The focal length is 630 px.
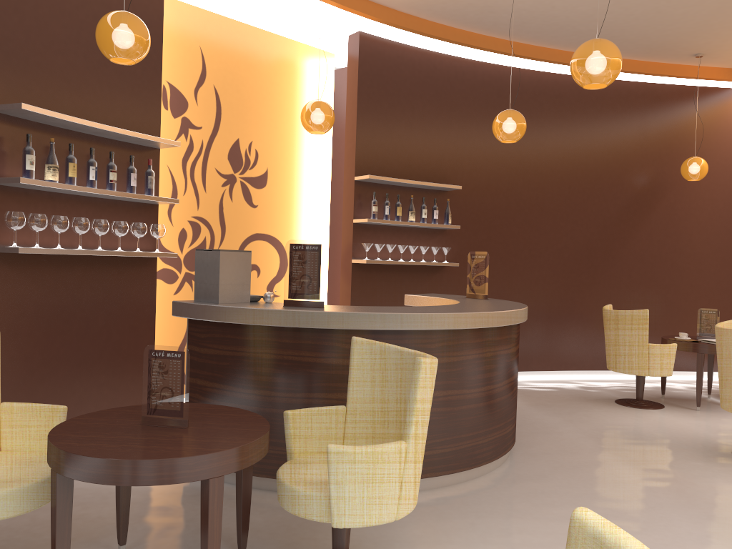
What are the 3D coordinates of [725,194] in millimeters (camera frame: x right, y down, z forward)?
(4675, -1037, 8250)

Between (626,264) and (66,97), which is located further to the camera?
(626,264)

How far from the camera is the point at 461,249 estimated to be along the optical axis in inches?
293

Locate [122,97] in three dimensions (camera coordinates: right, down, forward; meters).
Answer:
(-1.84, -1.34, 4.79)

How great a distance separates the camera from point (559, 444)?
5.00 m

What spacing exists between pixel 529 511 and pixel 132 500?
7.39ft

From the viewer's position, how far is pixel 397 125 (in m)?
6.95

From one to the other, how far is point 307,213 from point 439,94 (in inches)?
80.1

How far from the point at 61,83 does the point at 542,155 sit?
5.49 meters

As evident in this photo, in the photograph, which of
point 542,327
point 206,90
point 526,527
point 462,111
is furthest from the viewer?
point 542,327

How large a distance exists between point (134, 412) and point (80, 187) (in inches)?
78.6

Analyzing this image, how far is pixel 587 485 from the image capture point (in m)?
4.08

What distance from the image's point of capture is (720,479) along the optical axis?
4294 millimetres

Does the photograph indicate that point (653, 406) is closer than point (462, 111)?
Yes

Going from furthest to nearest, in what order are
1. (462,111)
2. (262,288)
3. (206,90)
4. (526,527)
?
(462,111) → (262,288) → (206,90) → (526,527)

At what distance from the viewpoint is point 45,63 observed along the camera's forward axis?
4224mm

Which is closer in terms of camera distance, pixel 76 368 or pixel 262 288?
pixel 76 368

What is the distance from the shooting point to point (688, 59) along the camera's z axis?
25.5ft

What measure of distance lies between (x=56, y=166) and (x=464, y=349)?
290cm

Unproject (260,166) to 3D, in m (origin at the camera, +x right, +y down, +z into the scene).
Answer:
(-1.12, -1.14, 6.72)

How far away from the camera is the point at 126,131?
453 centimetres

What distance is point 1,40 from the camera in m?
3.93

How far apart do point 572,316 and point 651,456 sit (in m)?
3.36
